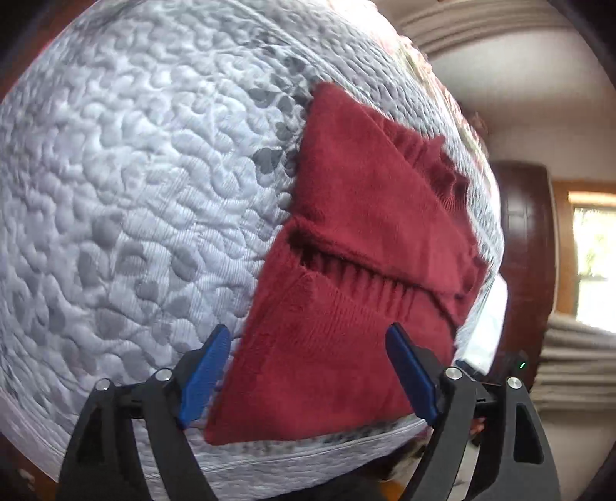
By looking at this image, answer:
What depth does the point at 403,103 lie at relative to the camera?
279 mm

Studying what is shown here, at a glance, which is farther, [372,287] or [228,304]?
[372,287]

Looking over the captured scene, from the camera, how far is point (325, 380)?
22.3 cm

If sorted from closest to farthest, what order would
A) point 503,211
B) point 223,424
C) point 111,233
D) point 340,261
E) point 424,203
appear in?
point 111,233 → point 223,424 → point 340,261 → point 424,203 → point 503,211

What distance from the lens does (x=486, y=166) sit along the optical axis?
1.03 m

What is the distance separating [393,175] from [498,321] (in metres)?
0.89

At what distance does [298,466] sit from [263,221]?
1.038ft

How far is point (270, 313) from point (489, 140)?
6.945 ft

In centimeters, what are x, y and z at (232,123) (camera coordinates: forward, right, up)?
(16.0, -6.0, 11.2)

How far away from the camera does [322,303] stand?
0.21 m

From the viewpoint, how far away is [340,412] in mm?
243

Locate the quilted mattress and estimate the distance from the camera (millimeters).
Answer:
[135,193], 120 millimeters

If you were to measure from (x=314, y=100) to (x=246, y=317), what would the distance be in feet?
0.70

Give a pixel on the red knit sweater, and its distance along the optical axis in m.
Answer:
(365, 270), 0.246 m

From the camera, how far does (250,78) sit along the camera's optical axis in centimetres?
16.3

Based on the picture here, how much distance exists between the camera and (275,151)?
0.19 metres

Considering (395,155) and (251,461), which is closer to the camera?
(251,461)

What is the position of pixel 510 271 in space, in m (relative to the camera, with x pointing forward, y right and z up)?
(1.059, 1.248, -0.052)

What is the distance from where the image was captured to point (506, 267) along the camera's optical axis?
1.08 meters
